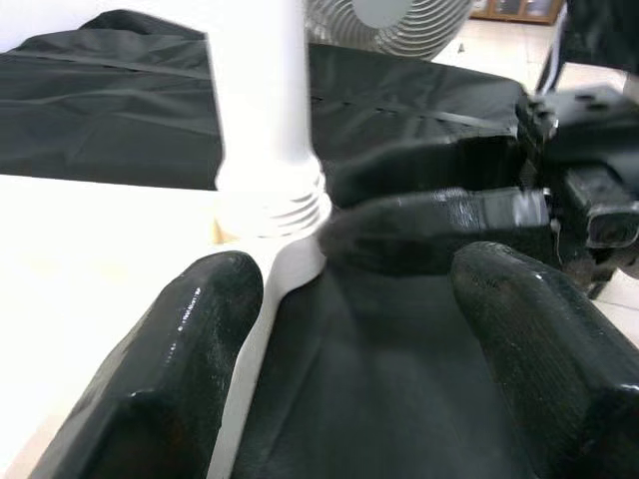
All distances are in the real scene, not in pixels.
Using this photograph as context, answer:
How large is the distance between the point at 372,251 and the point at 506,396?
2.58 inches

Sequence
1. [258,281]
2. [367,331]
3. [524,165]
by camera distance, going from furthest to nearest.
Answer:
[367,331], [524,165], [258,281]

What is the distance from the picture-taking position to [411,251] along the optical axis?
128mm

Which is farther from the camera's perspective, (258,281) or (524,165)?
(524,165)

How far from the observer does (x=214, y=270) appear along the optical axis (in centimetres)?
8.4

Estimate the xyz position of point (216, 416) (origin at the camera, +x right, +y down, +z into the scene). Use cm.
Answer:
(-1.9, 3.2, 7.3)

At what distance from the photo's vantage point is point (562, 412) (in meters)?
0.061

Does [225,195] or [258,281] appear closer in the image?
[258,281]

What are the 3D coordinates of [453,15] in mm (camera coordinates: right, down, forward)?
(164, -283, 514)

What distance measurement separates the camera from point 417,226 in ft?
0.405

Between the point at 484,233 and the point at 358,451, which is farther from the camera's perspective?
the point at 358,451

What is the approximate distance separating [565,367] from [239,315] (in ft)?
0.197

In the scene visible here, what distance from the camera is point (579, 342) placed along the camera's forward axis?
6.1cm

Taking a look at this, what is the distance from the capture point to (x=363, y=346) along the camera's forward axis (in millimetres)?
216

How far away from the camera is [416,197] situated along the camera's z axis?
128 millimetres

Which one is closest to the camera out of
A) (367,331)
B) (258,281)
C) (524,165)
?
(258,281)

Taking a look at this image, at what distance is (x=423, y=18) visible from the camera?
0.516 metres

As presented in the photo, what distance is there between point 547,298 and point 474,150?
4.33 inches

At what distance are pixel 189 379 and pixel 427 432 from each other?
15.3 cm

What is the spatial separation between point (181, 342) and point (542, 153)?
122mm

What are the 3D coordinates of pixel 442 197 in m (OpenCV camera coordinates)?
(0.036, -0.013, 0.124)

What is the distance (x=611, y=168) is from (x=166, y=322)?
0.128 metres

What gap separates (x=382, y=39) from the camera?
0.524 meters
